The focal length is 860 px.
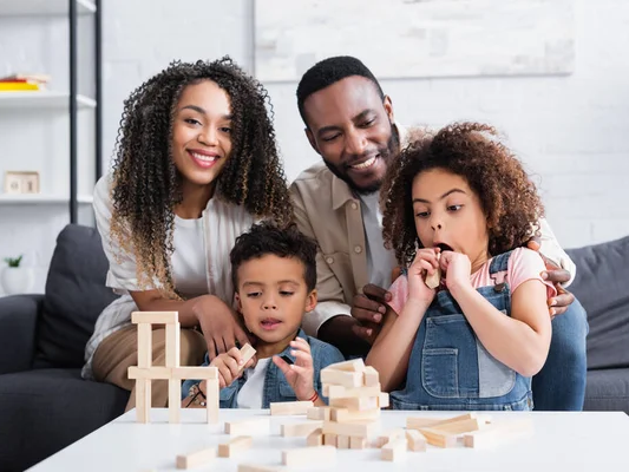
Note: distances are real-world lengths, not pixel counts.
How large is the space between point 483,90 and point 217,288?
156 centimetres

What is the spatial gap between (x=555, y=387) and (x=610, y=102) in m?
1.74

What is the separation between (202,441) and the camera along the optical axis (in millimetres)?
1126

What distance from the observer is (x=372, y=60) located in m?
3.19

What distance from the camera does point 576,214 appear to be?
314cm

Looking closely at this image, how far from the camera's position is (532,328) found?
149 cm

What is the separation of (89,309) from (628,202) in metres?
1.94

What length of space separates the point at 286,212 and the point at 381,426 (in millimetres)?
971

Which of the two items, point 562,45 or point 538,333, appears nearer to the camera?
point 538,333

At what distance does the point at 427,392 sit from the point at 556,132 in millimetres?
1880

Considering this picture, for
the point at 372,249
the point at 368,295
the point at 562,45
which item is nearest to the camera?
the point at 368,295

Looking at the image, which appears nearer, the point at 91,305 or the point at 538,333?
the point at 538,333

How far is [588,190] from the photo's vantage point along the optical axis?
3133mm

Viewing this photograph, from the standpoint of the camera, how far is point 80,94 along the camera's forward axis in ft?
11.1

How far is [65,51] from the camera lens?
3.52m

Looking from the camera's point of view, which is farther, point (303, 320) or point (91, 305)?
point (91, 305)

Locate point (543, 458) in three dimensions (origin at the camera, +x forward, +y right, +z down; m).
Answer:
(1.00, 0.27, 0.26)

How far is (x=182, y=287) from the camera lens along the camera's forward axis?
2061 mm

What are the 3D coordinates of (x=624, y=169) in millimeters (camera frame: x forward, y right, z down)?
(3112, 1133, -243)

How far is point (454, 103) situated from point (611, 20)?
0.64 m

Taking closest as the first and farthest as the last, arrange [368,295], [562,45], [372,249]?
[368,295] < [372,249] < [562,45]

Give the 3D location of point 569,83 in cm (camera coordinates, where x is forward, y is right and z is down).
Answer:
(313, 94, -56)

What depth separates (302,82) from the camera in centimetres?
207
